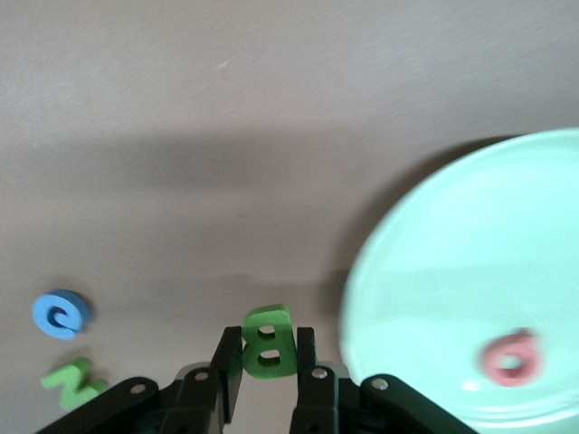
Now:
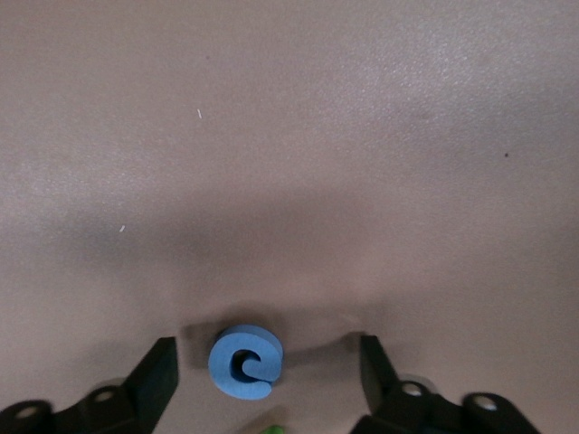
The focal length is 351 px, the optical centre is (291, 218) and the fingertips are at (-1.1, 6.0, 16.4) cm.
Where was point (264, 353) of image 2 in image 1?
[70, 311]
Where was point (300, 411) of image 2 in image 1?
[102, 349]
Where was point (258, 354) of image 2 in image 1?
[65, 311]
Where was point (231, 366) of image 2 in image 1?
[47, 315]
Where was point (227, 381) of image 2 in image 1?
[45, 324]
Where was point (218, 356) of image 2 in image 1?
[39, 307]
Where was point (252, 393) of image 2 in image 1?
[62, 335]
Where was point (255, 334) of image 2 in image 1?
[64, 297]
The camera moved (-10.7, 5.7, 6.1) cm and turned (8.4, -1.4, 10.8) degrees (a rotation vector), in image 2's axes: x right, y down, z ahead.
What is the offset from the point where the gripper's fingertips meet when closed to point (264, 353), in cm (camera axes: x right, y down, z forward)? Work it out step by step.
In image 1: (70, 311)
Lens distortion: small
Without the rotation = (70, 311) rotated by (-8.4, 1.4, -10.8) degrees = (96, 408)
Shift in x = 96 - 264 = -168 px
Pixels from centre = 96 - 291 = -195 px
Depth = (focal length × move right - pixels from centre × move ahead) / shift = (351 × (-10.7) - (-195) × 6.1) / (-168) = (-3755.7 - (-1189.5)) / (-168) = -2566.2 / (-168) = 15.3 cm
Right of the camera = (x - centre x) × depth / focal length = (264 - 291) × 15.3 / 351 = -1.2 cm
Down from the camera = (y - centre y) × depth / focal length = (353 - 218) × 15.3 / 351 = 5.9 cm
From the fingertips = (right, down, depth) - fingertips = (-1.2, 5.9, 15.3) - (-1.1, 6.0, 16.4) = (-0.1, -0.1, -1.1) cm
Would closing now pinch that exact spot? yes
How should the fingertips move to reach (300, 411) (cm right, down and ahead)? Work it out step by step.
In image 1: (102, 349)
Lens distortion: small
Without the rotation = (102, 349) rotated by (-8.4, 1.4, -10.8) degrees = (133, 445)
Shift in x = 133 - 300 = -167 px
Pixels from centre = 133 - 291 = -158 px
Depth = (focal length × move right - pixels from centre × move ahead) / shift = (351 × (-10.7) - (-158) × 6.1) / (-167) = (-3755.7 - (-963.8)) / (-167) = -2791.9 / (-167) = 16.7 cm
Right of the camera = (x - centre x) × depth / focal length = (300 - 291) × 16.7 / 351 = 0.4 cm
Down from the camera = (y - centre y) × depth / focal length = (411 - 218) × 16.7 / 351 = 9.2 cm
From the fingertips = (right, down, depth) - fingertips = (0.4, 9.2, 16.7) - (-1.1, 6.0, 16.4) = (1.5, 3.2, 0.3) cm
Would closing now pinch that exact spot? no
